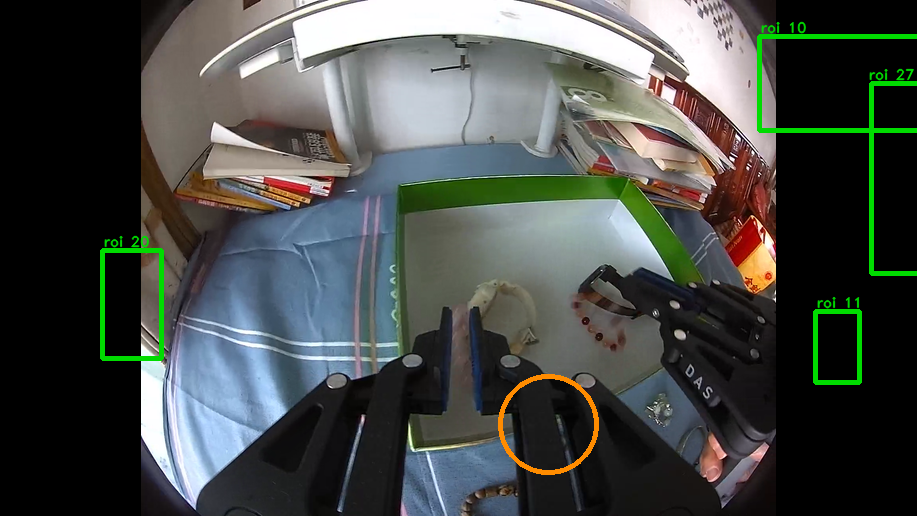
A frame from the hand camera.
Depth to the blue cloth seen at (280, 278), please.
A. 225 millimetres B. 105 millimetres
A
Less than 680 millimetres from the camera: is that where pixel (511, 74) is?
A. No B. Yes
B
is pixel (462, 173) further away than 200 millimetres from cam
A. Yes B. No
A
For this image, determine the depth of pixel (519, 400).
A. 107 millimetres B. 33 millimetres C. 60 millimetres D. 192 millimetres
C
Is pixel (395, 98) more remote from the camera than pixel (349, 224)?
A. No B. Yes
B
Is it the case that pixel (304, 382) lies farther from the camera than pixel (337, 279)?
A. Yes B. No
B
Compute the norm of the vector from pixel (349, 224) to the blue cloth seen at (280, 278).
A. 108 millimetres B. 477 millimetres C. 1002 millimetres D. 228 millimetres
A
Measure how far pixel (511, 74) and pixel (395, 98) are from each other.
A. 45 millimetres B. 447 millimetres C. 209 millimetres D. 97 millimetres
C
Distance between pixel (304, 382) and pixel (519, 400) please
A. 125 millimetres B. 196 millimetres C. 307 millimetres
B
